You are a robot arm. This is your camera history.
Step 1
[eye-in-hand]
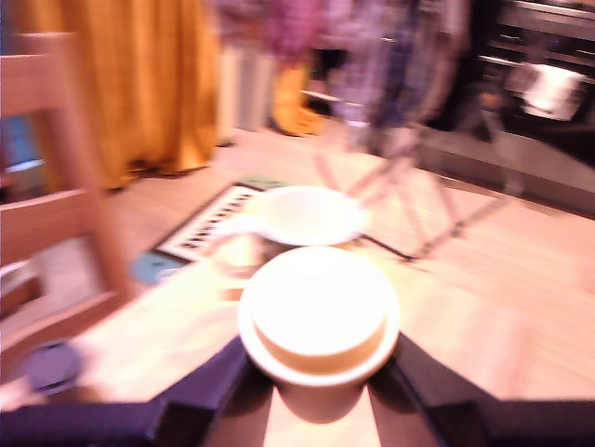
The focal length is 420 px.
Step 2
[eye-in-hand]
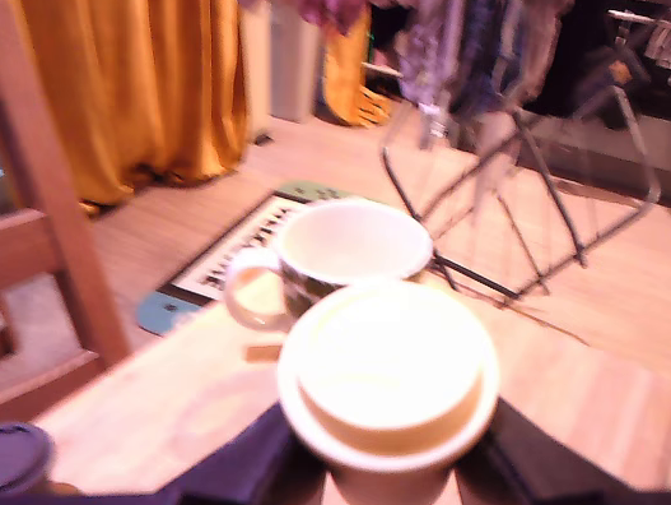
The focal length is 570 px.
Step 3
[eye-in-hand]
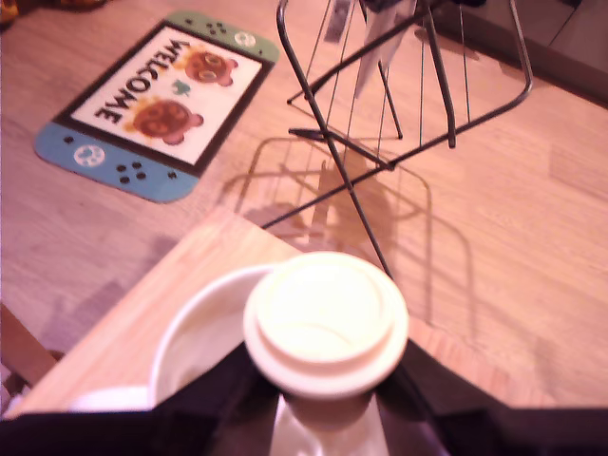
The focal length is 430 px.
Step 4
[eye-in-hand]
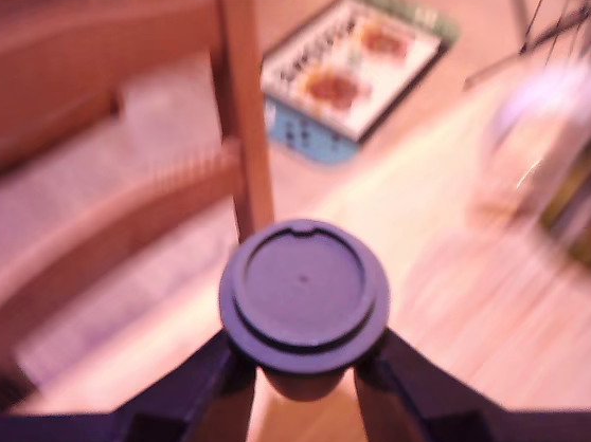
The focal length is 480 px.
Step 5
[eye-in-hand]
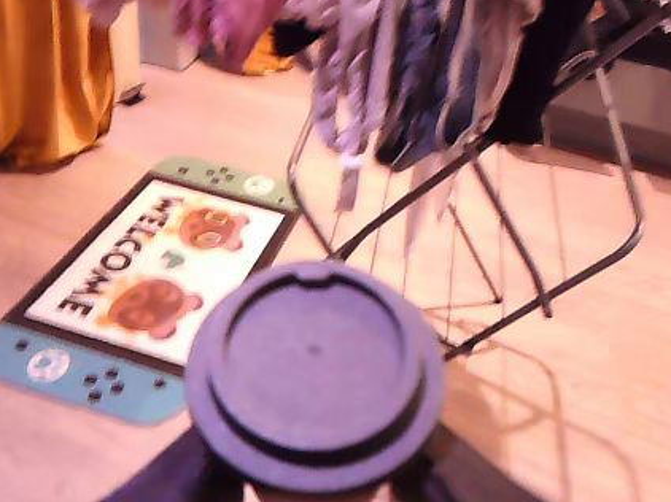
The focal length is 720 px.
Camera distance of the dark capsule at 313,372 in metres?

about 0.09 meters

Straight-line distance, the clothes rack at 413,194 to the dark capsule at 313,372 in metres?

about 0.80 meters

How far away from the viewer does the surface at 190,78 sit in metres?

about 2.38 meters

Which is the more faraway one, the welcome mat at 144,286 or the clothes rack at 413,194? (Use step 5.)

the welcome mat

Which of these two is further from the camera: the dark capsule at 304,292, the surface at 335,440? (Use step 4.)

the surface at 335,440

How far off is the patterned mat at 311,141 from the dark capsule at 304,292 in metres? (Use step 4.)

about 1.20 meters

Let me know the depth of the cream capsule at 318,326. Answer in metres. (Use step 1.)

about 0.09 meters

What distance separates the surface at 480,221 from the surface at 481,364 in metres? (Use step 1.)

about 1.77 meters

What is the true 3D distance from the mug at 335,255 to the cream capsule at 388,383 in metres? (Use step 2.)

about 0.25 meters

